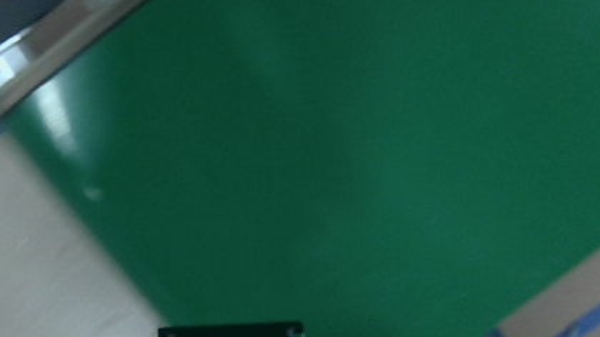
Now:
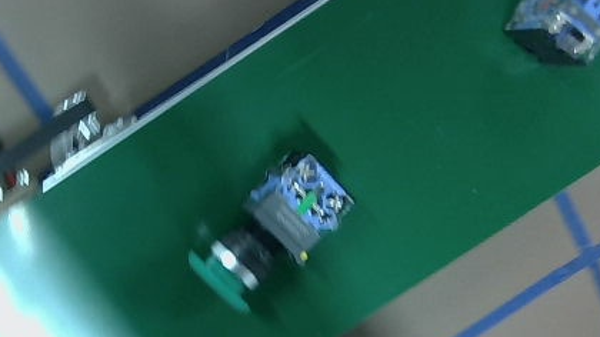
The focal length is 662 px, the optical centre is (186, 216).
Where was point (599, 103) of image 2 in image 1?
out of view
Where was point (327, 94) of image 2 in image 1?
out of view
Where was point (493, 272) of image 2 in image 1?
out of view
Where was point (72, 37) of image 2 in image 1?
out of view
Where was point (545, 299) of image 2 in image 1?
out of view
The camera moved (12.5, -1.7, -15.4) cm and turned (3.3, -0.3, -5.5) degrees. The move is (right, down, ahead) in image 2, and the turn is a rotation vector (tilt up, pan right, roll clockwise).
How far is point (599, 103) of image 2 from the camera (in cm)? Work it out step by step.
Match in image 1: out of view, so can't triangulate
Depth ≈ 34.7 cm
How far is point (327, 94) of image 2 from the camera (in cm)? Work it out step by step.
Match in image 1: out of view, so can't triangulate
Depth ≈ 33.4 cm
